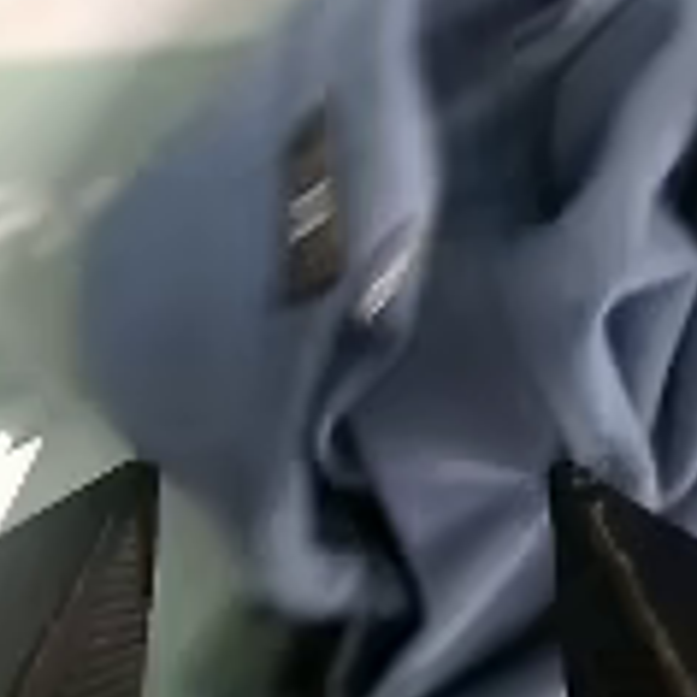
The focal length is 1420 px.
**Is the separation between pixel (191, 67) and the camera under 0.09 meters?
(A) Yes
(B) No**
(B) No

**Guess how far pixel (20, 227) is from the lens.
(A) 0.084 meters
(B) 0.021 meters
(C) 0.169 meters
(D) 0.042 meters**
(C) 0.169 meters

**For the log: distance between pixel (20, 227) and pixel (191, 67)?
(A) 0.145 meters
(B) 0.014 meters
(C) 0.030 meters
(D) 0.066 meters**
(C) 0.030 meters

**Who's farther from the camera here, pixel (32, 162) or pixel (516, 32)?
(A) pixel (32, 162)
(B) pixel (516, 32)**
(B) pixel (516, 32)

